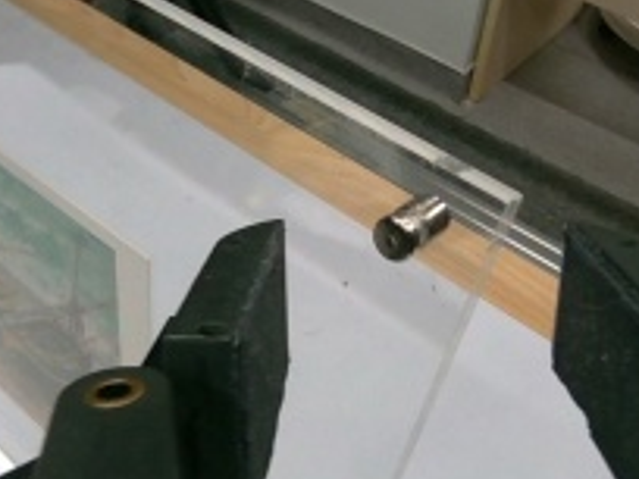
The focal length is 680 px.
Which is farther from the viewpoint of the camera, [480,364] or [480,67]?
[480,67]

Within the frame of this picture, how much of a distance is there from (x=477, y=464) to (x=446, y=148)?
1.163 m

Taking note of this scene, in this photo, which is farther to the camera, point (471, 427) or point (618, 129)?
point (618, 129)

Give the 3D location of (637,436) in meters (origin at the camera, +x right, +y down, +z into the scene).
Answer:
(0.038, 0.024, 0.079)

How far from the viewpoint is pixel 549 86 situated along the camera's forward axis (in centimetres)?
159.4

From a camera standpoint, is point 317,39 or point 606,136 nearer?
point 606,136

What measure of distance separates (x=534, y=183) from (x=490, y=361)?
3.520 ft

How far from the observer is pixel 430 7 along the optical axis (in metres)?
1.471

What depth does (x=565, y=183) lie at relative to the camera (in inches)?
53.64

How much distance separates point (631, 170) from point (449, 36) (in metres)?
0.488

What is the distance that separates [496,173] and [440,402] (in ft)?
3.598

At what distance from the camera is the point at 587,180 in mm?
1369

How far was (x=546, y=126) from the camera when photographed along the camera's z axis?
1485 mm

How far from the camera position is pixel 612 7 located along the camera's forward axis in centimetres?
122.8

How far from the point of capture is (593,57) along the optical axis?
5.546ft

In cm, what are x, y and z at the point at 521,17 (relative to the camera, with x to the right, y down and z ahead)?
(45.9, -50.4, 150.5)

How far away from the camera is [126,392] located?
0.070 metres

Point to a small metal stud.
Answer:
[411, 226]
